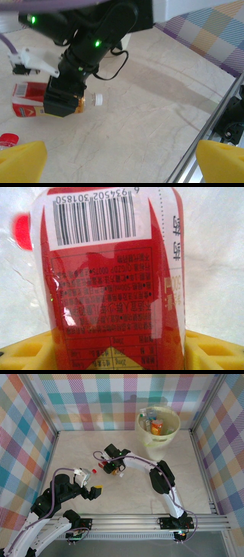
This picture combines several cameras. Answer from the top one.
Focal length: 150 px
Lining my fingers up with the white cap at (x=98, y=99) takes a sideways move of 5.3 cm to the left.
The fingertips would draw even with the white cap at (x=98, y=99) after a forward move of 25.5 cm.
